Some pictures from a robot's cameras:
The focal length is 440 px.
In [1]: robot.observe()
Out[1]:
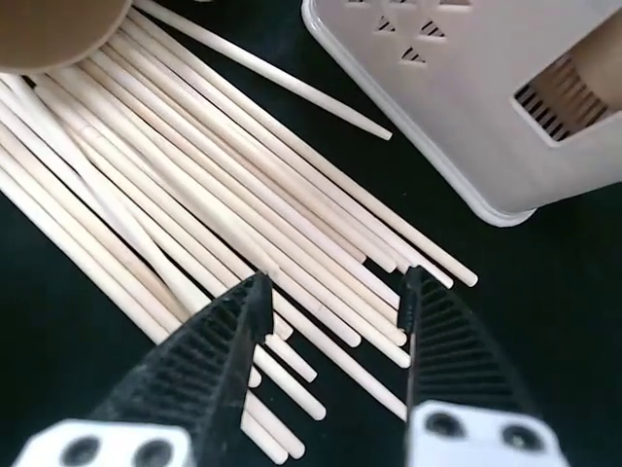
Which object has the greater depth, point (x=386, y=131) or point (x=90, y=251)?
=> point (x=386, y=131)
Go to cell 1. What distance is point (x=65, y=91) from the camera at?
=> 17.6 centimetres
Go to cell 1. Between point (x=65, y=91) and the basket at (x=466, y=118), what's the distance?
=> 15.7 centimetres
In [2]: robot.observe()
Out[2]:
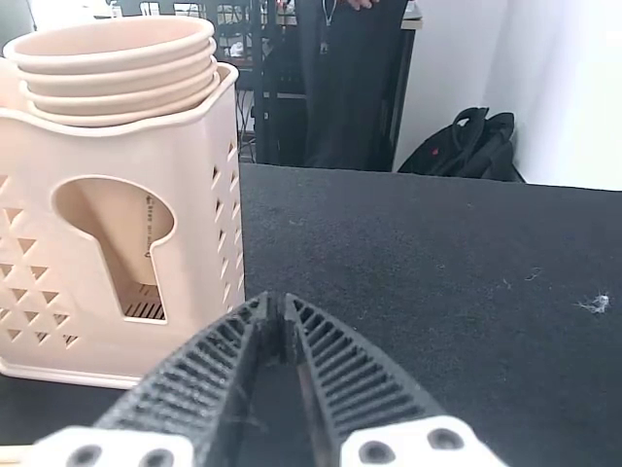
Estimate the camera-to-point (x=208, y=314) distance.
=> 21.9 centimetres
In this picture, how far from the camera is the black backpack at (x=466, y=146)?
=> 143.7 centimetres
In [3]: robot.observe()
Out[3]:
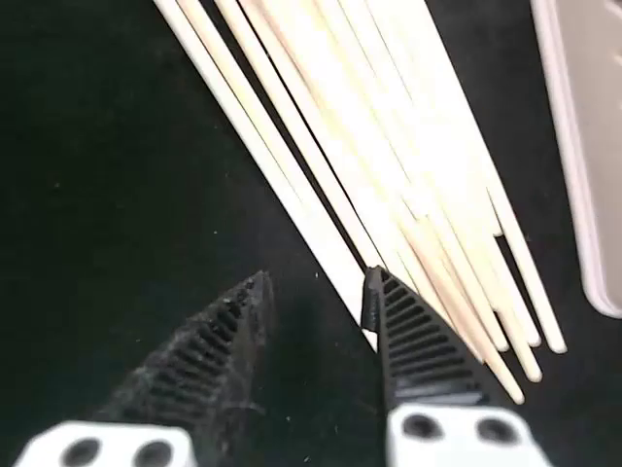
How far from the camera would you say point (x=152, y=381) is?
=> 9.2 centimetres
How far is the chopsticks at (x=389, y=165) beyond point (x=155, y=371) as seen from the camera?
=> 6.0 centimetres
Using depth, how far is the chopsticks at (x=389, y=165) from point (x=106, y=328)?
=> 11.1 centimetres
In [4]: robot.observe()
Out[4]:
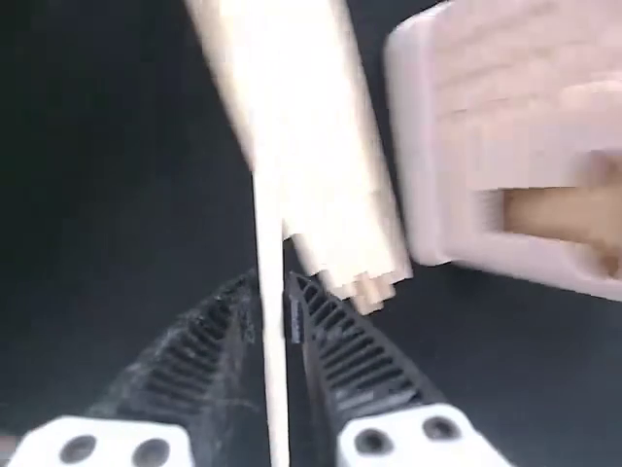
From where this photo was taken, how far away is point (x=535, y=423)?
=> 32.6 centimetres
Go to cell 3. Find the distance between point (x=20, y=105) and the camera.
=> 13.4 centimetres
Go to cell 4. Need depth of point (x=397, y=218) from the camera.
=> 26.4 centimetres
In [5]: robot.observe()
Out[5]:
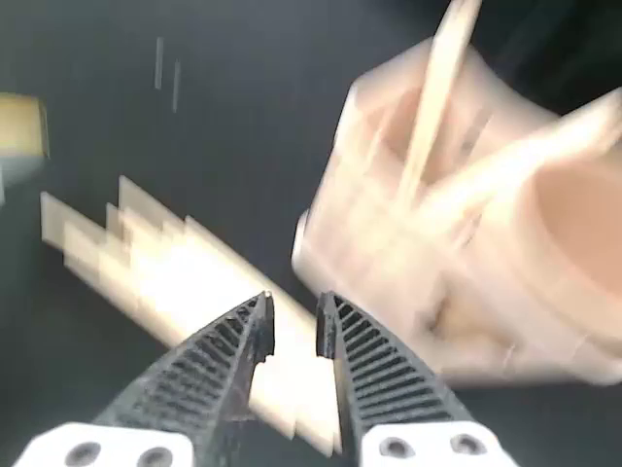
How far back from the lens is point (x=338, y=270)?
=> 30.5 centimetres
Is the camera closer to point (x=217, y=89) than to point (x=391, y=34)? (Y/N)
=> Y
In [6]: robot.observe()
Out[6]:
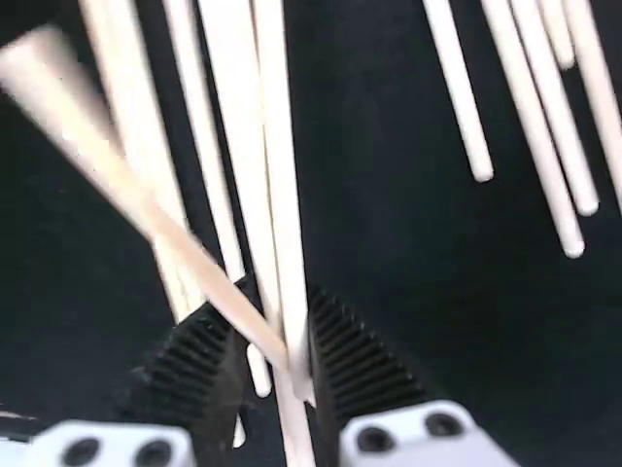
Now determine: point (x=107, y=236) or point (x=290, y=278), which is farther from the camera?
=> point (x=107, y=236)
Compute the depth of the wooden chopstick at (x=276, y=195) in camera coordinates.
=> 11.4 centimetres
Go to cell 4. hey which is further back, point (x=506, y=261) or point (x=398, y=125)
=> point (x=398, y=125)
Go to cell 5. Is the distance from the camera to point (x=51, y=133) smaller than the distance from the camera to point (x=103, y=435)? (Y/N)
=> N
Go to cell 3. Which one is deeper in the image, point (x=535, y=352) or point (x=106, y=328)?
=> point (x=535, y=352)
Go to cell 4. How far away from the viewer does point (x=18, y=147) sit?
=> 19.4 centimetres
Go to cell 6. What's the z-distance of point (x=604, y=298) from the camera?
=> 16.4 centimetres
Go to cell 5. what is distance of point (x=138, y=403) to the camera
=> 8.6 centimetres
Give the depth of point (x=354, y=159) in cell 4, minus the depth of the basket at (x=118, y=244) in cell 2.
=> 4.7 centimetres
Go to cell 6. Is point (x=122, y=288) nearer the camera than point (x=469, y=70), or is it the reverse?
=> point (x=469, y=70)
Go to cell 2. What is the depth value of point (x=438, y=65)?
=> 168.1 centimetres
